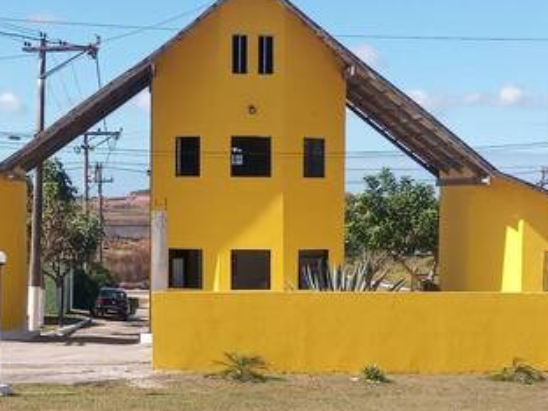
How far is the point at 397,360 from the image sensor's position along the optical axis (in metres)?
24.5

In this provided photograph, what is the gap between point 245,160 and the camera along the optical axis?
33155 mm

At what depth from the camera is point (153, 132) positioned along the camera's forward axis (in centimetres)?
3309

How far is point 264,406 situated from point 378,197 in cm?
3070

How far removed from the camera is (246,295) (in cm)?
2393

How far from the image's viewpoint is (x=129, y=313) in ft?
160

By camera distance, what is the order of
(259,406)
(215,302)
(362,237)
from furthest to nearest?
(362,237), (215,302), (259,406)

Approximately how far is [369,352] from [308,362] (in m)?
1.33

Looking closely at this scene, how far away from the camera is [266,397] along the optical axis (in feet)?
65.0

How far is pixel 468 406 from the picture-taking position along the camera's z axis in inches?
740

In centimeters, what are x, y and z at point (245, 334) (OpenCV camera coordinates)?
(-59, 263, 2394)

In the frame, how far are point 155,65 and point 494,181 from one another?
1048 cm

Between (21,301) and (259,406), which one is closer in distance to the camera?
(259,406)

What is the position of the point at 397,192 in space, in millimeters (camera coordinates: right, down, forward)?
(5087, -532, 48895)

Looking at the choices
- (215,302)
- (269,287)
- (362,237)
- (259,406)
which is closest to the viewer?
(259,406)

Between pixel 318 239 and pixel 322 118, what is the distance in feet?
11.3

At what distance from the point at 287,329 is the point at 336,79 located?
11.9 m

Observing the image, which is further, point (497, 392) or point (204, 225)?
point (204, 225)

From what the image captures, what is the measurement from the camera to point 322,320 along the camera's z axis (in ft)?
79.3

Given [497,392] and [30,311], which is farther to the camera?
[30,311]

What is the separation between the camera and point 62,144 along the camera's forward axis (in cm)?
3362

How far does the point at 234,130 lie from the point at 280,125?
1.28 metres

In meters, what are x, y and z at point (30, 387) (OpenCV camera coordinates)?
(-4.36, 3.25, 20.91)
